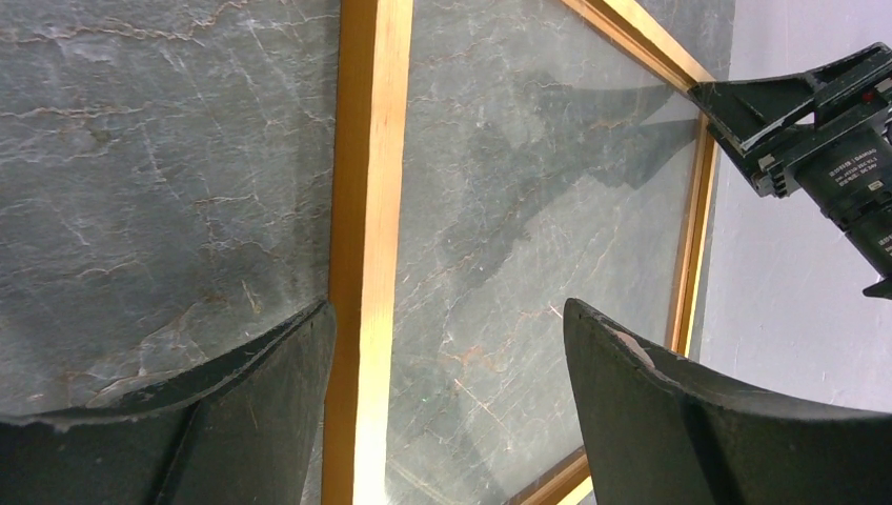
Tell the distance of the fingers tips to the pane near x=549, y=132. In mm, please. Leave out the unit.

154

